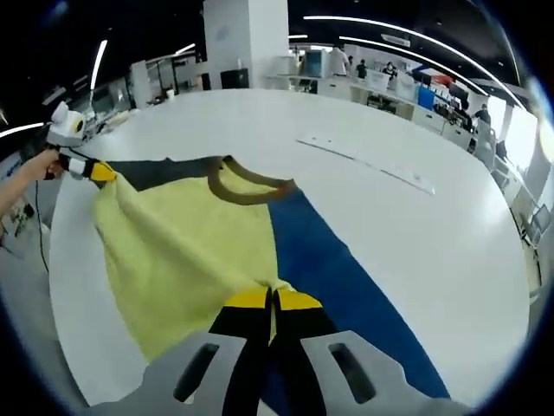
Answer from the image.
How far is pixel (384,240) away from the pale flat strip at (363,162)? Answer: 17.6 centimeters
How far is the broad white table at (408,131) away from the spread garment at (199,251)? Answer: 70.2 centimeters
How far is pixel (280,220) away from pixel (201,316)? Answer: 12.9 centimeters
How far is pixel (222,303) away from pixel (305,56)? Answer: 252.4 centimeters
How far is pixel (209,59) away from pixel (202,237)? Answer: 352.5 centimeters
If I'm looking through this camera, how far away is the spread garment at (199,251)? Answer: 16.6 centimeters
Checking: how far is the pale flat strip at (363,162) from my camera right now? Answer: 30.2 centimeters
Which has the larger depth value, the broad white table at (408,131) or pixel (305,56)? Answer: pixel (305,56)
